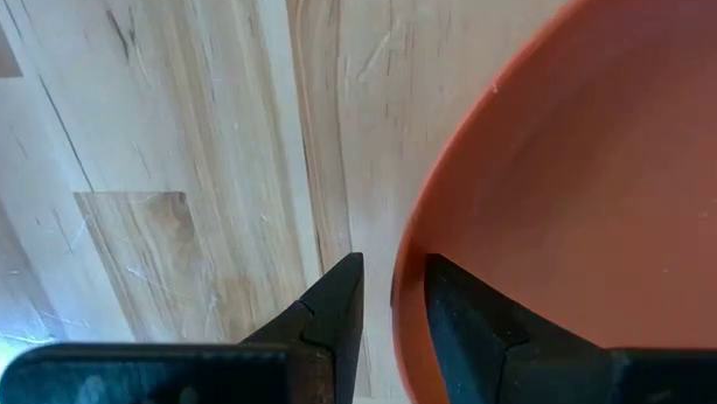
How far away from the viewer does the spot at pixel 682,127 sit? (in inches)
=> Close to 3.9 in.
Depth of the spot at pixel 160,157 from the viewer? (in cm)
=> I'd say 12.6 cm.
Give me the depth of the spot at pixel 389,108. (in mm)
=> I'd estimate 110 mm.
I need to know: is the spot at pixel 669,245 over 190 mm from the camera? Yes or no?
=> no
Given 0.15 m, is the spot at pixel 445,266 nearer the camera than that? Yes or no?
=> yes
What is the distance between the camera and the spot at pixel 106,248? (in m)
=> Looks like 0.146 m.
